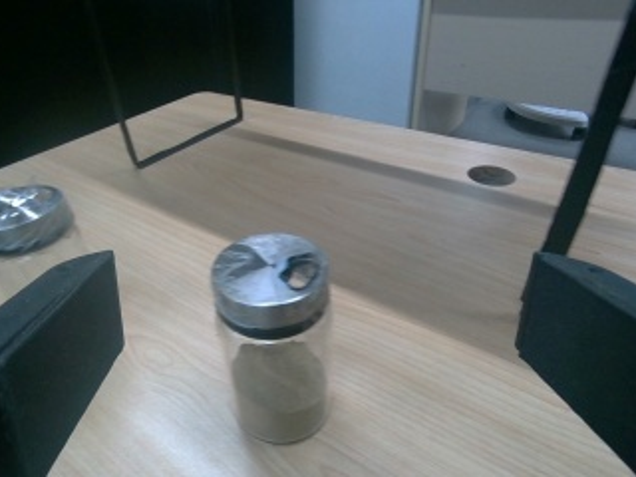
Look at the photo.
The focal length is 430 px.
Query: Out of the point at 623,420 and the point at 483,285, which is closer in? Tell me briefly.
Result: The point at 623,420, by the look of it.
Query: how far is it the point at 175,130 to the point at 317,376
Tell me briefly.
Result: About 65.1 centimeters.
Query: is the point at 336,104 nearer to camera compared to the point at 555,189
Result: no
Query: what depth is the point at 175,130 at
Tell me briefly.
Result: 77.0 centimeters.
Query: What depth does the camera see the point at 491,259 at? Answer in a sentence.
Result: It's roughly 43.6 centimeters from the lens.
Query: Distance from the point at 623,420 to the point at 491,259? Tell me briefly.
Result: approx 38.3 centimeters
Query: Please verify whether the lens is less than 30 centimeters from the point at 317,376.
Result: yes
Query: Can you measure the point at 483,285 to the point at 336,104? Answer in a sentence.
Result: I get 172.6 centimeters.
